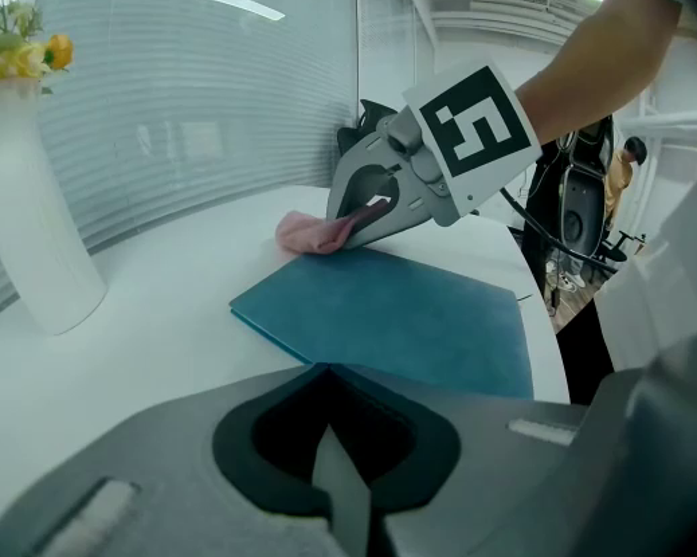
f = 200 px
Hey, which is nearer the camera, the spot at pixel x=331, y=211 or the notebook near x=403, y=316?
notebook near x=403, y=316
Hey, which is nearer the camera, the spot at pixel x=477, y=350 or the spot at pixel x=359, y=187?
spot at pixel x=477, y=350
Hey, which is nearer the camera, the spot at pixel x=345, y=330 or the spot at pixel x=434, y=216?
spot at pixel x=345, y=330
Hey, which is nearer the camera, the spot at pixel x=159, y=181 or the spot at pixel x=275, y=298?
spot at pixel x=275, y=298
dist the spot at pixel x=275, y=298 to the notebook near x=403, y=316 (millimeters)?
102
